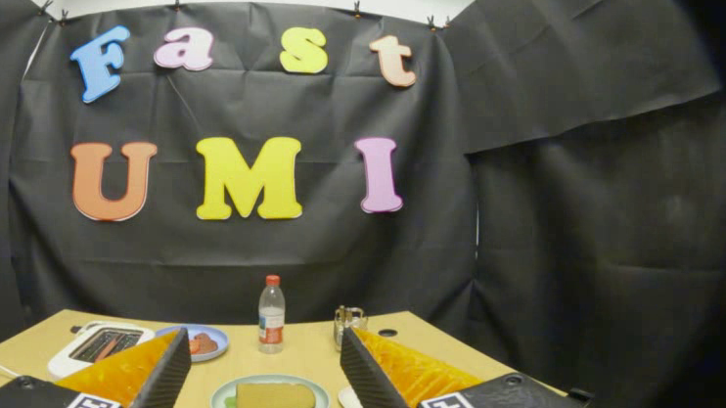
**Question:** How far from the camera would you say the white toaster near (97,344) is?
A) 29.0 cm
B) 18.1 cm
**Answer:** A)

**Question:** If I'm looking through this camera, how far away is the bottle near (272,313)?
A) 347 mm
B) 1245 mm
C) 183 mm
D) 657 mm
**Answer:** D)

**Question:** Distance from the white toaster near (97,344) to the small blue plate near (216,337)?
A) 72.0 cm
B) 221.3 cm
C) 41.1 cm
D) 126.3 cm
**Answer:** C)

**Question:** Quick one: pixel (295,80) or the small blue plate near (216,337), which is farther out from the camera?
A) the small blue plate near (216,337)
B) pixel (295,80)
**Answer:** B)

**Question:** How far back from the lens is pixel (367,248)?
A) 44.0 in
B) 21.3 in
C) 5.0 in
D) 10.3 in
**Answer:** A)

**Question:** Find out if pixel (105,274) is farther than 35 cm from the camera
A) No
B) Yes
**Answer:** B)

